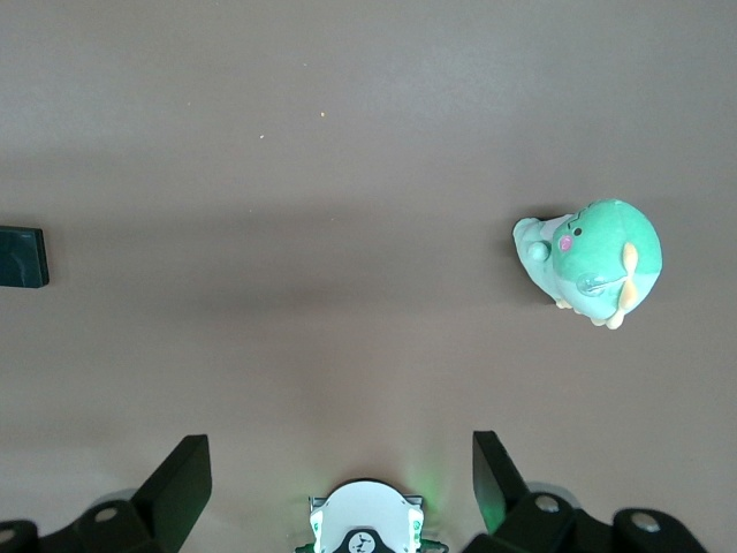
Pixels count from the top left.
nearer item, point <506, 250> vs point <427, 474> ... point <506, 250>
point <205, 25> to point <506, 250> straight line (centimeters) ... 47.3
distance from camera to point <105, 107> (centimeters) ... 56.4
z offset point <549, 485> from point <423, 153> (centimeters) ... 15.2
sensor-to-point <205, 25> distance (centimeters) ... 53.3
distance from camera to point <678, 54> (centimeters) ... 52.7
